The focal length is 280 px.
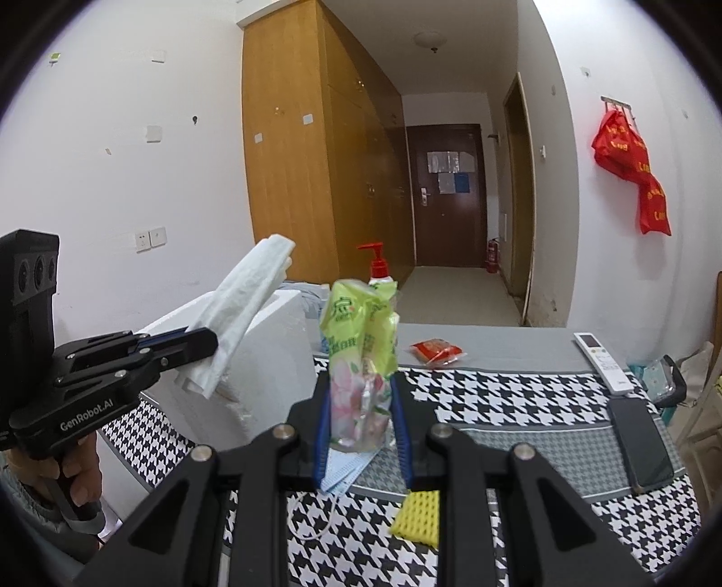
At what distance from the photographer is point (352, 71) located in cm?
151.6

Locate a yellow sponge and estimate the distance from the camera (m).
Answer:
(417, 516), 0.196 m

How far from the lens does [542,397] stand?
1.060 feet

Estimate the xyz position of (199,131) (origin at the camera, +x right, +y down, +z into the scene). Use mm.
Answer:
(-894, -969, 1103)

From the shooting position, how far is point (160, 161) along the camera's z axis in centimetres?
93.5

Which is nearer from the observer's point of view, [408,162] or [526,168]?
[526,168]

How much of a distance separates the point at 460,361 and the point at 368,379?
380 millimetres

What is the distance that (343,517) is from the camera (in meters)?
0.21

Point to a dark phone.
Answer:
[643,446]

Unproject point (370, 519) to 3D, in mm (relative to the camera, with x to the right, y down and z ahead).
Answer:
(8, 202, 208)

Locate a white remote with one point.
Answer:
(603, 361)

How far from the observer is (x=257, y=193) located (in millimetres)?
1553

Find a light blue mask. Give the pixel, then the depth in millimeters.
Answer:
[342,472], 257 millimeters

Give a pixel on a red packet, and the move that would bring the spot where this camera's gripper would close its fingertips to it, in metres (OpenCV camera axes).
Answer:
[435, 352], offset (0.119, 0.038, 0.305)

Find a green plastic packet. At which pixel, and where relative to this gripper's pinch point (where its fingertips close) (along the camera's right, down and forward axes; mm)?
[361, 347], offset (-1, -20, -19)

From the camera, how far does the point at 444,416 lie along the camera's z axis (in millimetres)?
332

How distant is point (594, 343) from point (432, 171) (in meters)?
3.62

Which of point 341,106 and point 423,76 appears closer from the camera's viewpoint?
point 341,106

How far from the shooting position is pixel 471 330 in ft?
1.76

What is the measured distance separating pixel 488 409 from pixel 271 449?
13.36 inches

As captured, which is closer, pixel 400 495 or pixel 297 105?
pixel 400 495

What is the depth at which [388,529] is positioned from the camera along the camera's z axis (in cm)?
19.5
